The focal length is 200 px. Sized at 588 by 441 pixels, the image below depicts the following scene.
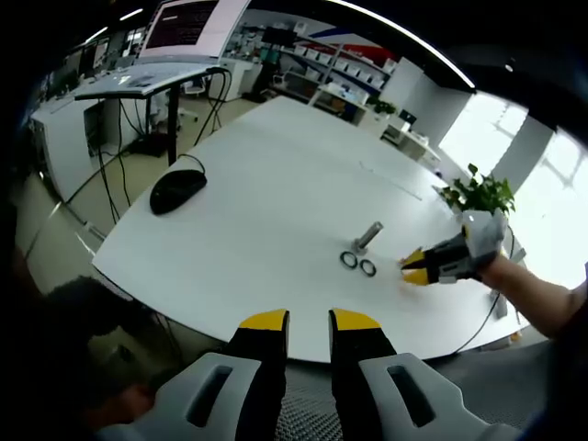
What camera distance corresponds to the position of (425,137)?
3.023 metres

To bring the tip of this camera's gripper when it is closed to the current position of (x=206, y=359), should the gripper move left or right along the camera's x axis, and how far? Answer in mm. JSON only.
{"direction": "left", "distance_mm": 35}

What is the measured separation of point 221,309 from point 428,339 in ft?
1.146

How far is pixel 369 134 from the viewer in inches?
42.42

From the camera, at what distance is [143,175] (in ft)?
3.882

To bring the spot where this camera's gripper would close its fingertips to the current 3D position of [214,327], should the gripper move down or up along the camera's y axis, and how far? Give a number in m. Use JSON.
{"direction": "down", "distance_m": 0.066}

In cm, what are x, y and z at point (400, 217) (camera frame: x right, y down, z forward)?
(26.1, -1.6, 49.5)

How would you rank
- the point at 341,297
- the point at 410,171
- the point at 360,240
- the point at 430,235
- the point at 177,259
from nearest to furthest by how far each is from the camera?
the point at 177,259, the point at 341,297, the point at 360,240, the point at 430,235, the point at 410,171

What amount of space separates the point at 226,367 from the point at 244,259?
0.670 feet

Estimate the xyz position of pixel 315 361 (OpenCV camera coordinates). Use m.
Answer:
(0.012, 0.165, 0.189)

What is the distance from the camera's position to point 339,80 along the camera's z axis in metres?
4.025

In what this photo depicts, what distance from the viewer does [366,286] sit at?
294mm

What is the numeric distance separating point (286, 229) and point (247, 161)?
19.5 cm

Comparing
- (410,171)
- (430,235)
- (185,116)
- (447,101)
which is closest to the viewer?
(430,235)

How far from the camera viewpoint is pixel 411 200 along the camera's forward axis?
2.022ft

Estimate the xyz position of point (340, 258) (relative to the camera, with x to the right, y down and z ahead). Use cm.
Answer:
(5.7, 5.8, 31.3)

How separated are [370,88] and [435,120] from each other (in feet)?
6.083

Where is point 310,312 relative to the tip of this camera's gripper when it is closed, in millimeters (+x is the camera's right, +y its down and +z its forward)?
(9, 66, 108)

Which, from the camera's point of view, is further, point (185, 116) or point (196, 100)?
point (196, 100)

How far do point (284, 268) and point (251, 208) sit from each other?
118 millimetres

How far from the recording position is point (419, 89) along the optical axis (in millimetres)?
3606

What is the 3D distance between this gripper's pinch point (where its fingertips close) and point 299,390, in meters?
0.134

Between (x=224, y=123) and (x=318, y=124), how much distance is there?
6.550ft

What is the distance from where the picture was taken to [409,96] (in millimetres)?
3819

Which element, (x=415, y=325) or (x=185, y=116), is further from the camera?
(x=185, y=116)

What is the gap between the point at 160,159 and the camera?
136.0 cm

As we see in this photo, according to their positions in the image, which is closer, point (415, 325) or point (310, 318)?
point (310, 318)
